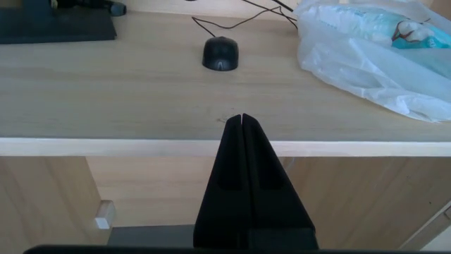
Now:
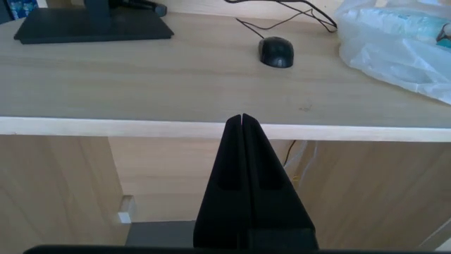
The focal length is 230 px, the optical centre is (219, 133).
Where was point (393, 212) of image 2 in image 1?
[365, 221]
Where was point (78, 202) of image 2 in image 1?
[37, 211]
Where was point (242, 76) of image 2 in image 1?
[173, 81]
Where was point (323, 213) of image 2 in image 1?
hidden
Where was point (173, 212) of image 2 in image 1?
[155, 216]
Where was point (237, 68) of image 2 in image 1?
[172, 72]
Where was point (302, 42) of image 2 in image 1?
[260, 42]
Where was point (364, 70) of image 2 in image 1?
[315, 72]
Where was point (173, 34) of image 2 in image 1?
[115, 34]
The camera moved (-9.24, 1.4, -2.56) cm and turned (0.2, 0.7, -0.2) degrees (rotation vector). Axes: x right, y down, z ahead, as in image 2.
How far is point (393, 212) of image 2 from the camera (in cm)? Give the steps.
Match in image 1: (365, 221)
Lens distortion: too large to triangulate
Estimated depth ≈ 52.6 cm
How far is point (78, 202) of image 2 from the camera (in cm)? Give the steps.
Match in image 1: (37, 211)
Lens distortion: small
Without the rotation = (37, 211) rotated by (-0.2, -0.7, 0.2) degrees = (32, 212)
Parallax in x = 32 - 78 = -46 px
Pixels from centre = 32 - 219 = -187 px
Depth = (focal length · move right - pixels from centre · move ahead) / parallax = (230 · (-9.24) - (-187) · (-2.56)) / (-46) = (-2125.2 - 478.72) / (-46) = -2603.92 / (-46) = 56.6 cm
